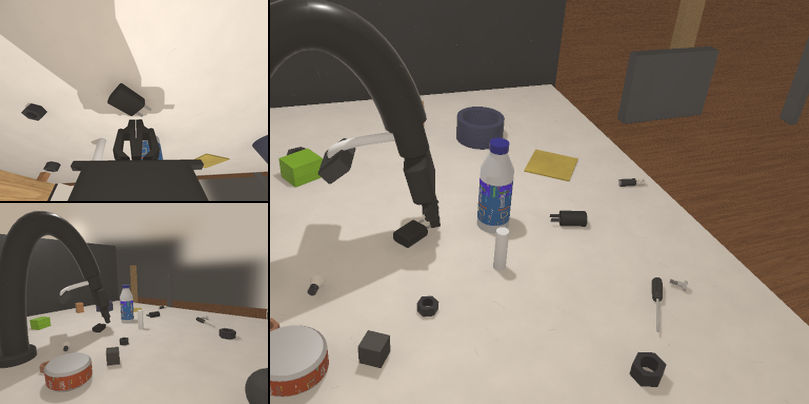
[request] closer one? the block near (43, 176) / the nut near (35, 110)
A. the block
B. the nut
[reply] B
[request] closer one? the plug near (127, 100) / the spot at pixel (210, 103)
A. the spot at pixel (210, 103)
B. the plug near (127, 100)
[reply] B
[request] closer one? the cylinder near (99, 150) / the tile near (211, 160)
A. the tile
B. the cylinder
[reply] B
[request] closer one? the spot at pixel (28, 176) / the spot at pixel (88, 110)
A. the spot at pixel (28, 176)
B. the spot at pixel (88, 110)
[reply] B
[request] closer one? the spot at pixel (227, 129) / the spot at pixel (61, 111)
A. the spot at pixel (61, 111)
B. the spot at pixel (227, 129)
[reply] A
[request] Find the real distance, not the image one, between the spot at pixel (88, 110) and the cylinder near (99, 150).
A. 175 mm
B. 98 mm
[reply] B
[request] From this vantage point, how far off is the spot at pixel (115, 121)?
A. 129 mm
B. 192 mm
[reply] B
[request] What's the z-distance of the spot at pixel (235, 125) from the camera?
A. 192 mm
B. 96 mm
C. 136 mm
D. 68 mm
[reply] A
